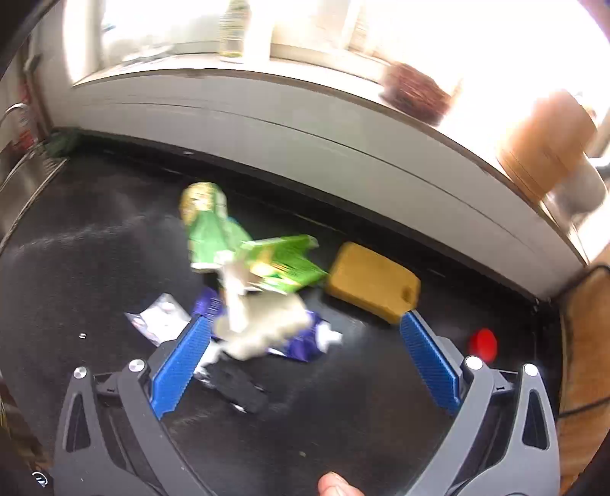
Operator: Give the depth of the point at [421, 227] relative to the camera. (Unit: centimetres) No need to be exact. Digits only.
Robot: 29
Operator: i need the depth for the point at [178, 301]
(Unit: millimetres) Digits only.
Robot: 229
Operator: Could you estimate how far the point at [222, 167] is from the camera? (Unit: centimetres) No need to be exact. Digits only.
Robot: 30
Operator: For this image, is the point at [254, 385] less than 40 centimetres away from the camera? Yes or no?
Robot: Yes.
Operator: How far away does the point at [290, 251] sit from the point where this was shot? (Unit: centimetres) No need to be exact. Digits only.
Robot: 24
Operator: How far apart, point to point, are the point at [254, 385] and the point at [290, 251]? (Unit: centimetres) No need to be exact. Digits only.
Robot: 14
